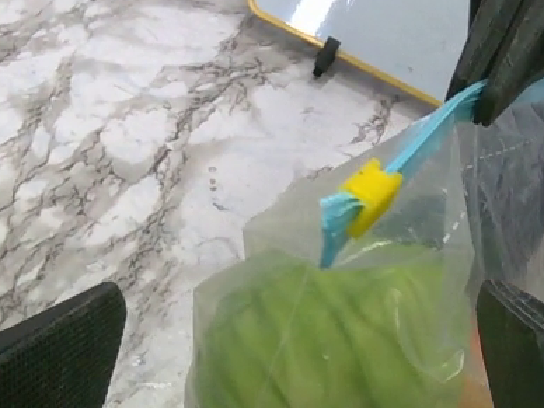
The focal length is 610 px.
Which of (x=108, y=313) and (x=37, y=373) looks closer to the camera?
(x=37, y=373)

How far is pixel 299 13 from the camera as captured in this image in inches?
22.65

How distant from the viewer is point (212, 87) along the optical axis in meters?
0.529

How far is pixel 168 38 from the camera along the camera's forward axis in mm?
556

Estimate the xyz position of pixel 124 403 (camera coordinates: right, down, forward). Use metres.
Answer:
(-0.081, 0.110, 0.340)

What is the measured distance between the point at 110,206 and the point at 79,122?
81 millimetres

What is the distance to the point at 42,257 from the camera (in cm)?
38.5

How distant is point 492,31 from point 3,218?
32.6cm

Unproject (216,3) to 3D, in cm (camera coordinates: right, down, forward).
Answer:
(-5.3, -19.8, 61.2)

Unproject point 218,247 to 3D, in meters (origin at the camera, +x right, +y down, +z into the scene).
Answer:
(-0.036, 0.030, 0.425)

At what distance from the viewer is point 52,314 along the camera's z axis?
12.2cm

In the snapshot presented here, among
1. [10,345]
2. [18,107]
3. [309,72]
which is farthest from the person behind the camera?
[309,72]

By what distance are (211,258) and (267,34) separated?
0.279 metres

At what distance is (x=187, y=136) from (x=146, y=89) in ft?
0.191

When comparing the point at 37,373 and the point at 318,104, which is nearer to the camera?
the point at 37,373

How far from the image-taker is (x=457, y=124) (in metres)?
0.175

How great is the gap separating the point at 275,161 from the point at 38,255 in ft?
0.635

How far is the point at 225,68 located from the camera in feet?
1.807

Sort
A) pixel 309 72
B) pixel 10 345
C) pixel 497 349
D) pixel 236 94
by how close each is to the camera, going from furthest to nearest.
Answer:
pixel 309 72 > pixel 236 94 > pixel 497 349 > pixel 10 345

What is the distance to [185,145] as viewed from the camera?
0.478 meters

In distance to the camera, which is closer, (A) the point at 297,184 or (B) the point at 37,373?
(B) the point at 37,373

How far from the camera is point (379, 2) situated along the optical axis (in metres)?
0.571

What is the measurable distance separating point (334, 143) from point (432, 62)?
0.436 ft
